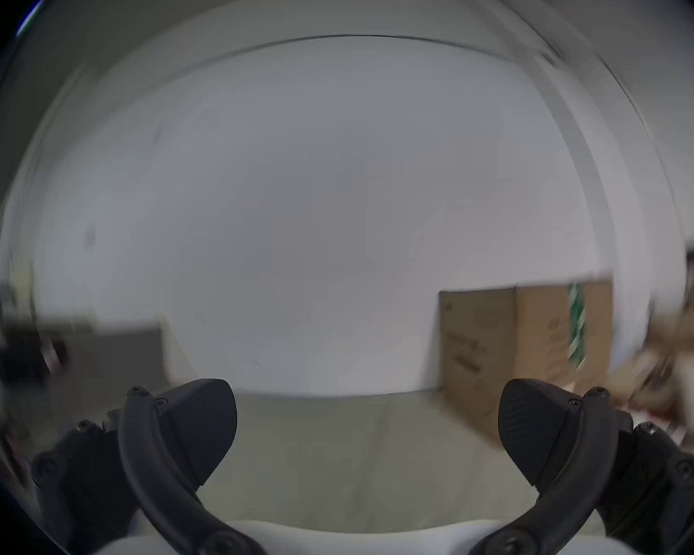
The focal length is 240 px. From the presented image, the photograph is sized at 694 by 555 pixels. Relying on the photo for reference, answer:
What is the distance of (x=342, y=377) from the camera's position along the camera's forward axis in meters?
1.093

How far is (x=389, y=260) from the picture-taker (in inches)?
45.03

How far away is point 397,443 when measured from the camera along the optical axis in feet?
2.141

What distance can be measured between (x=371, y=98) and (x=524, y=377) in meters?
1.673

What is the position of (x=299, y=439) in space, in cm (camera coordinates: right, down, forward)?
(-16.4, 53.4, 65.8)

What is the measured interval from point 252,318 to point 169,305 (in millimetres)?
582

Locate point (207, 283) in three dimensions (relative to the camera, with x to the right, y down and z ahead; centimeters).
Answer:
(-76.2, 3.6, 115.9)

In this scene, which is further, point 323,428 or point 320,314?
point 320,314

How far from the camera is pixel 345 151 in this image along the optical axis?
121.3cm

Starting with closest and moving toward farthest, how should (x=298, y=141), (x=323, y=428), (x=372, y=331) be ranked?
(x=323, y=428) → (x=372, y=331) → (x=298, y=141)

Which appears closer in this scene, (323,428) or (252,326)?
(323,428)

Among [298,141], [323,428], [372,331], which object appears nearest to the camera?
[323,428]

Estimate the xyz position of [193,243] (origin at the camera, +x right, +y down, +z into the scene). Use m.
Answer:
(-0.892, -0.187, 1.187)

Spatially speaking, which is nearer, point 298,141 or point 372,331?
point 372,331

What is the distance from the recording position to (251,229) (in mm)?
1182

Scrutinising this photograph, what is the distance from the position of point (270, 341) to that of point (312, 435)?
54.3 cm

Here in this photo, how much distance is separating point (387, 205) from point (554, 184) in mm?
1237

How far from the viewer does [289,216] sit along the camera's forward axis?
1184mm

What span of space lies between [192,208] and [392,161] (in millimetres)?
1216

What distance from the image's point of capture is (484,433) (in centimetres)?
57.2

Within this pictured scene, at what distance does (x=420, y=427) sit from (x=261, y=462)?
578 millimetres

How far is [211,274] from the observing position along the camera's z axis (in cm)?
116.3

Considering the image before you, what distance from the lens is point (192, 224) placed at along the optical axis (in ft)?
3.939
